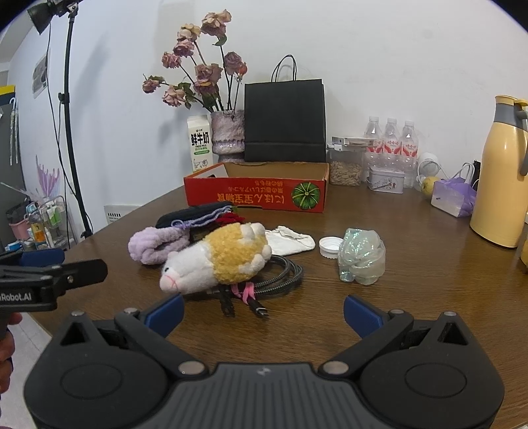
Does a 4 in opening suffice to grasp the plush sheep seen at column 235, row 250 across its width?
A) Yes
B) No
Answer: A) Yes
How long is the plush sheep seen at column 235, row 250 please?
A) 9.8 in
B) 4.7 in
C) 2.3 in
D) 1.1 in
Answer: B) 4.7 in
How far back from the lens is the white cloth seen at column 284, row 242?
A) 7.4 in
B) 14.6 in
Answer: B) 14.6 in
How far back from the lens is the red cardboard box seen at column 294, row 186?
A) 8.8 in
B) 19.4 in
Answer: B) 19.4 in
